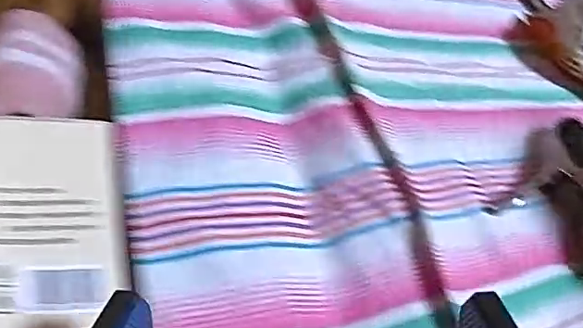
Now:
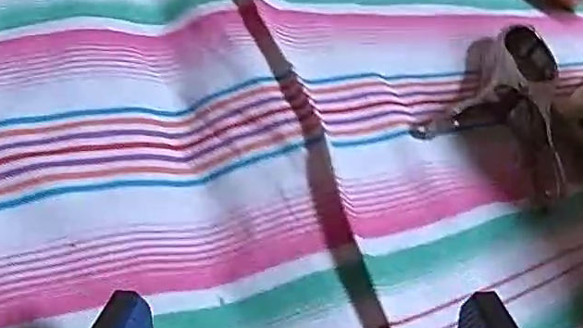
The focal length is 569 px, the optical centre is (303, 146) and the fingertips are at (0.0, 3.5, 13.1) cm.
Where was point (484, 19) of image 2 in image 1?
[540, 112]
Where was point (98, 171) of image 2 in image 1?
[246, 234]
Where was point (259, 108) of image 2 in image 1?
[369, 188]
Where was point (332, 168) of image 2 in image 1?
[426, 236]
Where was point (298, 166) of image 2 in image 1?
[400, 235]
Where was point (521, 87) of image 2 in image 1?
[570, 172]
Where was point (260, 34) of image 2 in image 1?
[365, 125]
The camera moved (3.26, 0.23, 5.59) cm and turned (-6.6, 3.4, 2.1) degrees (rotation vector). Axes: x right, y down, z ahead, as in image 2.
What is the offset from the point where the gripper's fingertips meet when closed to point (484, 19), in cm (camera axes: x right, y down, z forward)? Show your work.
Same point in image 1: (540, 112)
Lens distortion: too large to triangulate
Estimated depth ≈ 31.3 cm
Right of the camera ≈ 10.5 cm
Down from the camera ≈ -7.3 cm
Offset = (right, down, depth) − fingertips = (10.5, -7.3, 31.3) − (0.0, 3.5, 13.1) = (10.5, -10.8, 18.2) cm
Between the fingers? no
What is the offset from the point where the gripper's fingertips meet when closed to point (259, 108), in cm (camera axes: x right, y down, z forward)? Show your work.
Same point in image 1: (369, 188)
Lens distortion: small
With the camera's turn undone = (369, 188) rotated by (6.6, -3.4, -2.1) degrees = (335, 121)
Parallax in x = 335 − 259 = 76 px
Pixels from centre = 335 − 303 = 32 px
Depth = (focal length × move right − pixels from centre × move ahead) ÷ parallax = (569 × 3.26 − 32 × 5.59) ÷ 76 = (1854.94 − 178.88) ÷ 76 = 1676.06 ÷ 76 = 22.1 cm
Right of the camera = (x − centre x) × depth ÷ focal length = (259 − 303) × 22.1 ÷ 569 = -1.7 cm
Down from the camera = (y − centre y) × depth ÷ focal length = (108 − 146) × 22.1 ÷ 569 = -1.5 cm
Offset = (right, down, depth) − fingertips = (-1.7, -1.5, 22.1) − (0.0, 3.5, 13.1) = (-1.7, -5.0, 9.0) cm
Between the fingers? no
